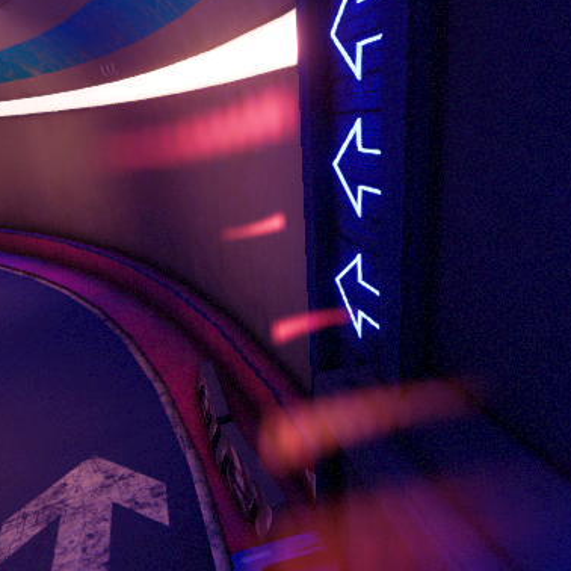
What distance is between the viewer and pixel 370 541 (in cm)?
540

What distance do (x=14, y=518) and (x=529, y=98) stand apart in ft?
35.1

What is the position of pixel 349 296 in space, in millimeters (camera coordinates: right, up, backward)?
(778, -127, -5890)

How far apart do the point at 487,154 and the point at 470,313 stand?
3.97ft

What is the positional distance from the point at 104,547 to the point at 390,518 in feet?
21.4

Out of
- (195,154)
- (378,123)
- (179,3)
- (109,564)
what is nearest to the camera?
(378,123)

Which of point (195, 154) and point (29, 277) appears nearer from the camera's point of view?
point (195, 154)

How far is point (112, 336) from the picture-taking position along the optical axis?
16.8 m

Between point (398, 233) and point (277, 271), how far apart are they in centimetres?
642

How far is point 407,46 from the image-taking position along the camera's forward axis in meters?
3.54

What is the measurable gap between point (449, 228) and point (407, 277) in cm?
55

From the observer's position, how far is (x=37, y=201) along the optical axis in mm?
26270

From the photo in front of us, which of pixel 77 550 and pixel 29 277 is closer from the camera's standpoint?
pixel 77 550

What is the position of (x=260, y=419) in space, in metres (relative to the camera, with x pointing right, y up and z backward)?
(-0.59, -3.14, -11.55)

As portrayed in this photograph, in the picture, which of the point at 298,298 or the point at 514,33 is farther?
the point at 298,298

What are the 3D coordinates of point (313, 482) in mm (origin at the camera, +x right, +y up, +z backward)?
(487, -3446, -8629)

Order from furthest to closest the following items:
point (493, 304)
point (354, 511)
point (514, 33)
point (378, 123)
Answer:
point (354, 511)
point (378, 123)
point (493, 304)
point (514, 33)

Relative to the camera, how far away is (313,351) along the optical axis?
6879mm

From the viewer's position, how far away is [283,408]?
9790 mm

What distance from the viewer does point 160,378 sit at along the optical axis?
45.2 ft

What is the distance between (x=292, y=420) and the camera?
9.36 meters

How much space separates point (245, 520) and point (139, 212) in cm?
1375

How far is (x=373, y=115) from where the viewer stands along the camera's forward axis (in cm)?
465
